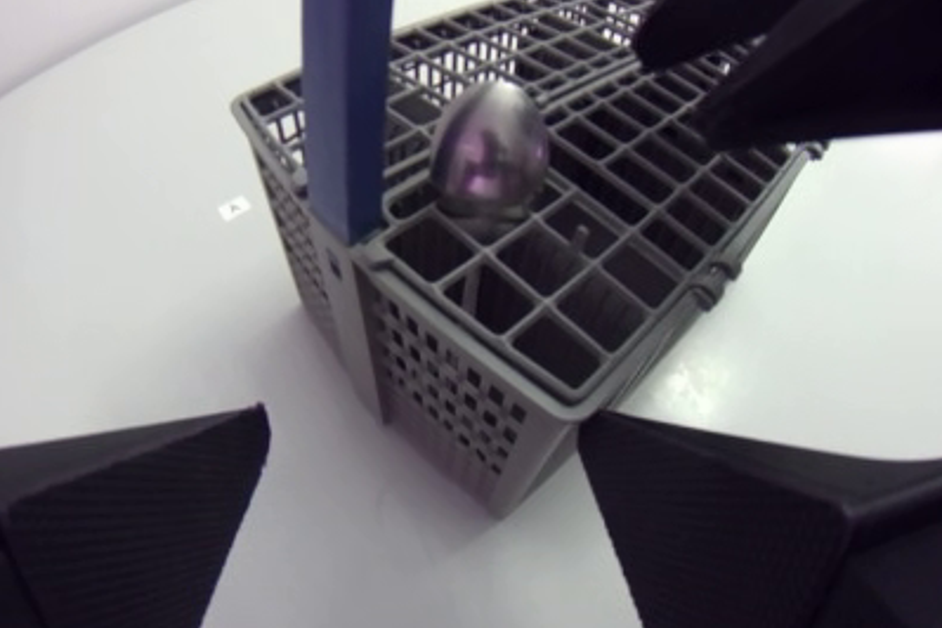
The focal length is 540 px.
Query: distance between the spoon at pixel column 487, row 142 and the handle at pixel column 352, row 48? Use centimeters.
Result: 3.9 centimetres
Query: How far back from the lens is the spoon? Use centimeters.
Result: 11.5 centimetres
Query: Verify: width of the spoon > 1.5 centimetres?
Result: yes
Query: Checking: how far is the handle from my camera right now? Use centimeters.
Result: 8.9 centimetres
